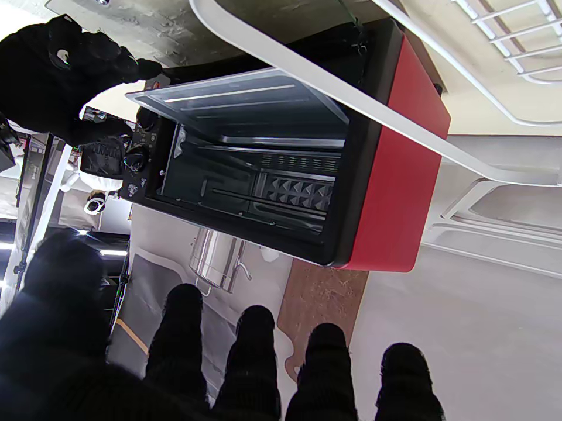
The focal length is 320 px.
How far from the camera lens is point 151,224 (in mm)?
1004

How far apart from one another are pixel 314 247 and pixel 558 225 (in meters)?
0.36

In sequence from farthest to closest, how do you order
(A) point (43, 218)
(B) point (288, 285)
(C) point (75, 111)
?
(A) point (43, 218)
(B) point (288, 285)
(C) point (75, 111)

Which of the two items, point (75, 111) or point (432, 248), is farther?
point (432, 248)

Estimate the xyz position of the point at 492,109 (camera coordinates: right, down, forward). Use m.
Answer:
(0.227, -0.109, 0.362)

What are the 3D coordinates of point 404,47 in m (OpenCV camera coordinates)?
(0.084, -0.111, 0.227)

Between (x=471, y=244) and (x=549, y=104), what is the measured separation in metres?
0.20

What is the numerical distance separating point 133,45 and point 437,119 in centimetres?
35.5

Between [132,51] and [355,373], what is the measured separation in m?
0.57

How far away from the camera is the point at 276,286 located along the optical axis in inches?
24.54

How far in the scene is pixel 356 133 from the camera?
21.6 centimetres

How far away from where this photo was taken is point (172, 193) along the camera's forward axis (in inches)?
15.31

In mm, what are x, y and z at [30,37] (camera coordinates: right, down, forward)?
(-231, -160, 278)

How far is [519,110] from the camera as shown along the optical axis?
332 mm

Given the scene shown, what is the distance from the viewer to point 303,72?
14.8cm

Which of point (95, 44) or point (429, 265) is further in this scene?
point (429, 265)

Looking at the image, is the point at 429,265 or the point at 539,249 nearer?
the point at 539,249

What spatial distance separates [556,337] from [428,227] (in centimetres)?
18.6

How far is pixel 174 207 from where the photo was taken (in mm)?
326

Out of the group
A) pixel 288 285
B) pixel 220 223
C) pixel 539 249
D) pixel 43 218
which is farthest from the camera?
pixel 43 218

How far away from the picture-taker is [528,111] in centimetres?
33.1

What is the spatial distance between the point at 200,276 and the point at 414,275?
500 millimetres

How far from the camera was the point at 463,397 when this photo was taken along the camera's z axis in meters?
0.43
